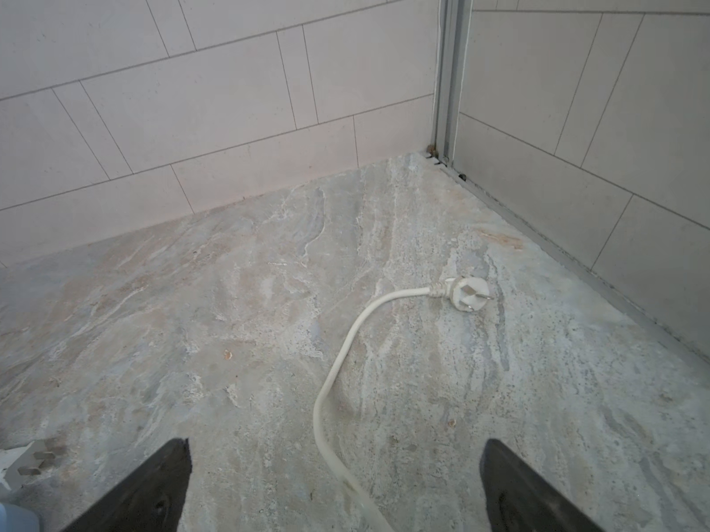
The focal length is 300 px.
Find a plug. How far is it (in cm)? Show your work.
Pixel: (3, 466)
Endpoints: (7, 449), (17, 488)
Apparent span = sqrt((17 - 7)^2 + (488 - 449)^2) = 40 px
Actual span ≈ 3.1 cm
Depth = focal length * actual span / apparent span = 300 * 3.1 / 40 = 23.2 cm
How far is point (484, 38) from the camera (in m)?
0.41
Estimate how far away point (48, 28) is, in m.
0.37
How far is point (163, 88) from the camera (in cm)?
42.8
